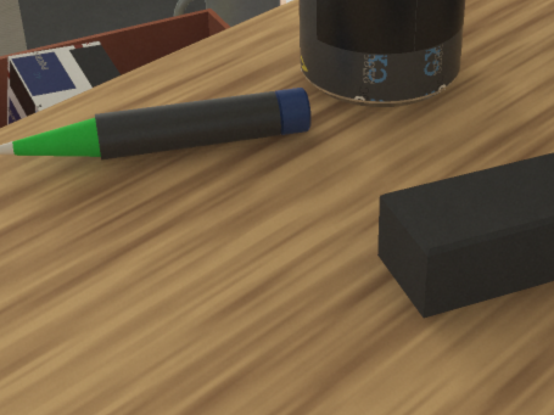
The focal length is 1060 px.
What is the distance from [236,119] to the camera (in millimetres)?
387

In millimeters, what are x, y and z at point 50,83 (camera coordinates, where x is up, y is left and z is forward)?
(90, 163, 767)

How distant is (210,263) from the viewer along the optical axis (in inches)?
13.37

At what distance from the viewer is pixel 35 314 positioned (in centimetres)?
32.2

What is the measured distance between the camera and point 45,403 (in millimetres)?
293

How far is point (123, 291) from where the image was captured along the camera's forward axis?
33.0 centimetres

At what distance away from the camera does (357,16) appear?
39.0 cm

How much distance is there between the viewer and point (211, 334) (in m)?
0.313

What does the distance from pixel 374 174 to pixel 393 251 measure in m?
0.060

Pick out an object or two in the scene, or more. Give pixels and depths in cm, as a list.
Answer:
- block (493,233): 30.5 cm
- marker (172,127): 38.3 cm

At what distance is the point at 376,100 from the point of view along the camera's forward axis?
409mm

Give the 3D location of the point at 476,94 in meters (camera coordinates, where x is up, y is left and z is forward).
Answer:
(0.045, -0.080, 0.422)
